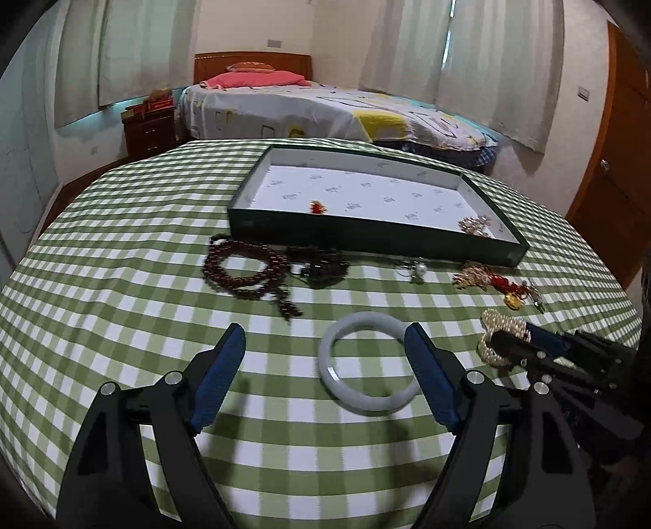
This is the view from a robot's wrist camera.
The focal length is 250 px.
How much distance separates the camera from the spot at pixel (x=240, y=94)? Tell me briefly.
Relative to the camera, the spot at pixel (x=240, y=94) sits at a depth of 0.939 m.
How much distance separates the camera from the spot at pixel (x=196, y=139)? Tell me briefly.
Relative to the camera, the spot at pixel (x=196, y=139) sits at a depth of 1.518 m.
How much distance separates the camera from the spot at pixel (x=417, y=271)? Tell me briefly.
Relative to the camera, the spot at pixel (x=417, y=271) sits at a depth of 0.205 m.
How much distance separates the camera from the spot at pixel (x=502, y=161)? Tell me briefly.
Relative to the camera, the spot at pixel (x=502, y=161) sits at a depth of 1.349 m.
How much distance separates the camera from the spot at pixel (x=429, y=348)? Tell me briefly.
Relative to the camera, the spot at pixel (x=429, y=348) sits at a depth of 0.091 m.
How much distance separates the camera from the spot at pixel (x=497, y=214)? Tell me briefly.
Relative to the camera, the spot at pixel (x=497, y=214) sits at a depth of 0.285 m.
